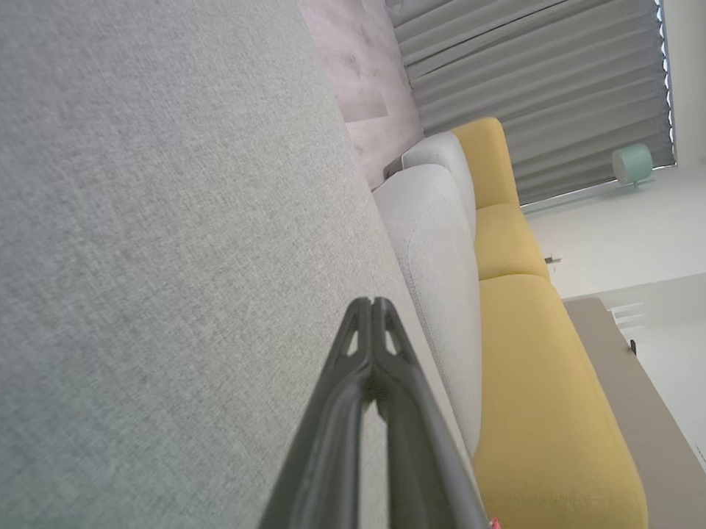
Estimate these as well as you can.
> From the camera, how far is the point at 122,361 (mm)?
117mm
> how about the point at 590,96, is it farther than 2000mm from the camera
yep
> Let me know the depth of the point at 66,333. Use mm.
105mm
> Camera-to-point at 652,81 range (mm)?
2760mm
